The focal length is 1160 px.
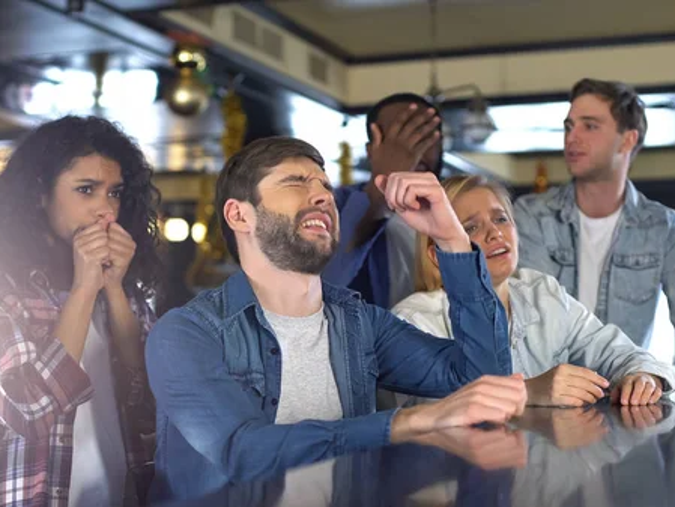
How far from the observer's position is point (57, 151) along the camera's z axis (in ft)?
7.54

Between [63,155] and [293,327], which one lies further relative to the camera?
[63,155]

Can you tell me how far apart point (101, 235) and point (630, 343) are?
3.58 feet

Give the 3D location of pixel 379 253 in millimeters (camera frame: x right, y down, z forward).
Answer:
(104, 0, 2868)

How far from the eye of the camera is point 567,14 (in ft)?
28.5

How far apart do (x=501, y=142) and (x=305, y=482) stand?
39.4ft

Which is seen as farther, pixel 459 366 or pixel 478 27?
pixel 478 27

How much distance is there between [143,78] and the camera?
8671 mm

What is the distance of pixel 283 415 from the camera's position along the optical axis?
1842 mm

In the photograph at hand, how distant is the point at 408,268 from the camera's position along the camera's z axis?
9.46 feet

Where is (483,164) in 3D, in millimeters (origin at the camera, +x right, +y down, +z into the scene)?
(1804, -1097, 14323)

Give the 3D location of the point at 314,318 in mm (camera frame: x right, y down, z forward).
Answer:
(-38, 108, 1935)

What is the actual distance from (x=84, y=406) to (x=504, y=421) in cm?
96

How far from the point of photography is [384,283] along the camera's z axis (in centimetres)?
286

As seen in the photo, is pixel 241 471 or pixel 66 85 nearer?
pixel 241 471

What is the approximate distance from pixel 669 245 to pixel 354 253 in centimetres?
91

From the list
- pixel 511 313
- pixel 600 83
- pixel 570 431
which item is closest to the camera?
pixel 570 431

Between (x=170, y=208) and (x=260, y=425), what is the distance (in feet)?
50.1

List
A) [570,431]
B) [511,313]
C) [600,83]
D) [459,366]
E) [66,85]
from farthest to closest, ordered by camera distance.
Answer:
[66,85] > [600,83] > [511,313] > [459,366] > [570,431]

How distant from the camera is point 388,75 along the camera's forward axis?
978 cm

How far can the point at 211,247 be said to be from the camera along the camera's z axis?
8.89 meters

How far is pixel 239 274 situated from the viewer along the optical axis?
6.28 ft

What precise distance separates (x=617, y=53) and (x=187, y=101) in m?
4.18
